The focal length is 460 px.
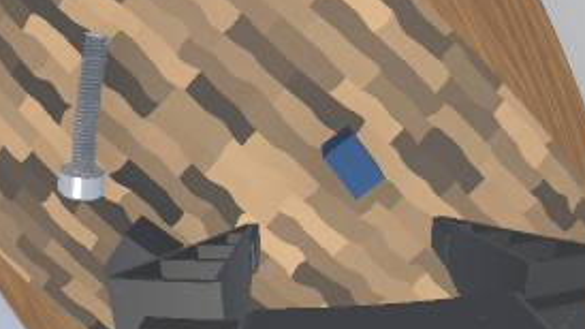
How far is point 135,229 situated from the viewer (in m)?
0.337

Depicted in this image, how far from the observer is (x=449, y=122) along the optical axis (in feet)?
1.104

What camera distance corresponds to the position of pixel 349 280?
1.219 feet

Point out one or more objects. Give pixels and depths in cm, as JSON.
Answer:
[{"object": "block", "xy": [351, 163], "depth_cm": 30.7}, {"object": "bolt", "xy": [82, 169], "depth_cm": 32.6}]

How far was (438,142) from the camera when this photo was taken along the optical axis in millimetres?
340

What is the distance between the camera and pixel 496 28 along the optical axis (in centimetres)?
32.0

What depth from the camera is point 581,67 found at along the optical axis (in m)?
0.827

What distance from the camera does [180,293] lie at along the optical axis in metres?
0.090
